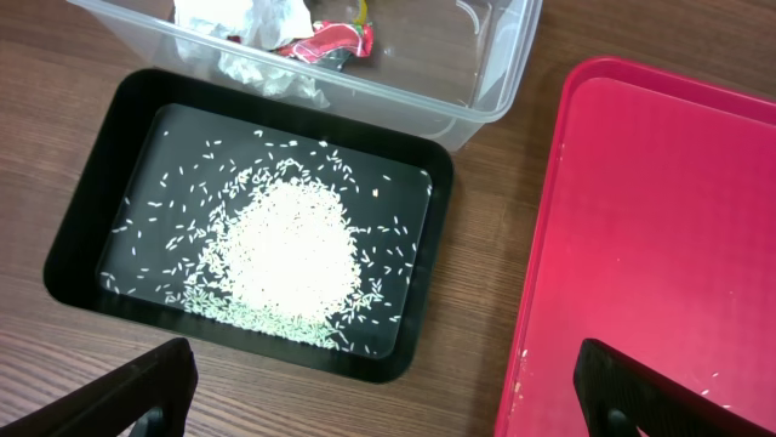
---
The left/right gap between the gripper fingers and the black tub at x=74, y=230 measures 9.5 in left.
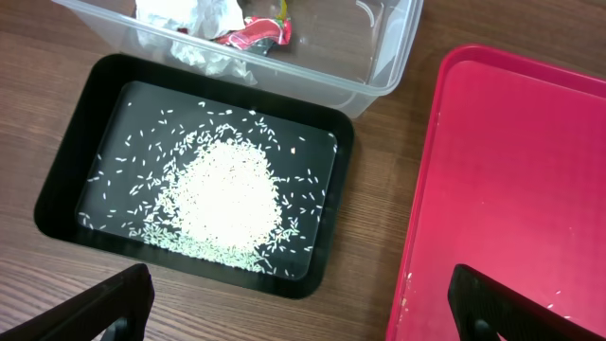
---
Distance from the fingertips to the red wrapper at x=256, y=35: 12.4 in.
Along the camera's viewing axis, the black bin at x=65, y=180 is 12.0 in out.
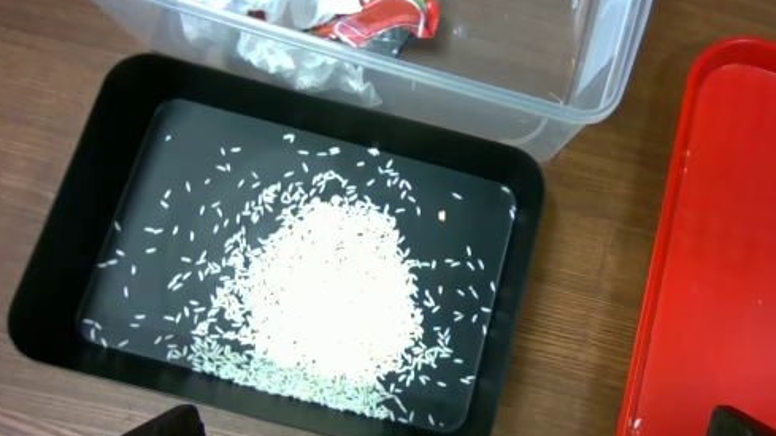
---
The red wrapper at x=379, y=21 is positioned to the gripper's left.
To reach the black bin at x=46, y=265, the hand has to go left.
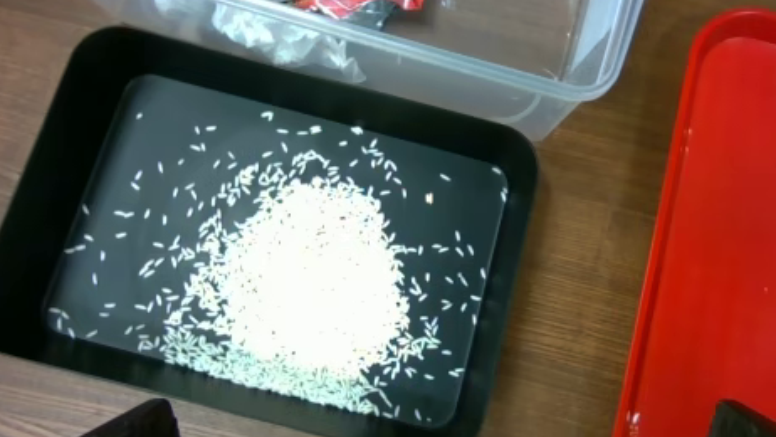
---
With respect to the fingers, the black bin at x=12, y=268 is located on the left.
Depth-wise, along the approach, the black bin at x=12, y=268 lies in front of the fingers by 7.5 in.
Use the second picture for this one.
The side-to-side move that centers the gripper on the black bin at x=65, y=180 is 9.4 in left.
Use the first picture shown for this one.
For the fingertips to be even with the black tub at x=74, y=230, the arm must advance 7.6 in.
